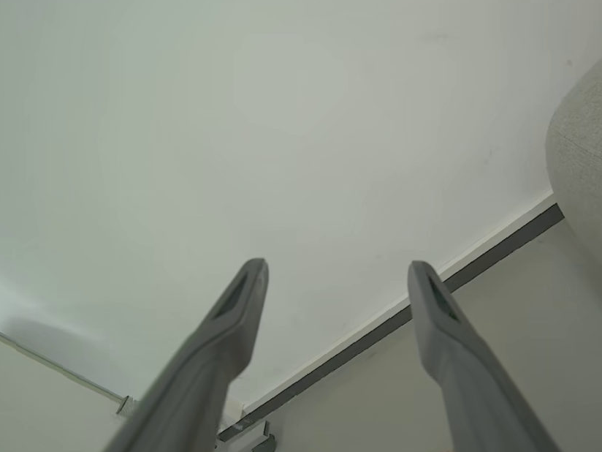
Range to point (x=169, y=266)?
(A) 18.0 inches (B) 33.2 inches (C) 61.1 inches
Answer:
(B)
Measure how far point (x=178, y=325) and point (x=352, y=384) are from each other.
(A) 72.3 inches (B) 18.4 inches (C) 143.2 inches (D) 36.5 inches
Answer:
(B)
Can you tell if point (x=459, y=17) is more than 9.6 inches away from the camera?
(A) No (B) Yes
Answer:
(B)
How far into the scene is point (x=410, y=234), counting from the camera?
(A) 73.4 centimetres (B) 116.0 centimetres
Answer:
(A)
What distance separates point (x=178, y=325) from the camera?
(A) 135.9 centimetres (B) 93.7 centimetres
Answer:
(B)
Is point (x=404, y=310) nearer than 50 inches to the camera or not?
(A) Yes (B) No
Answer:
(A)
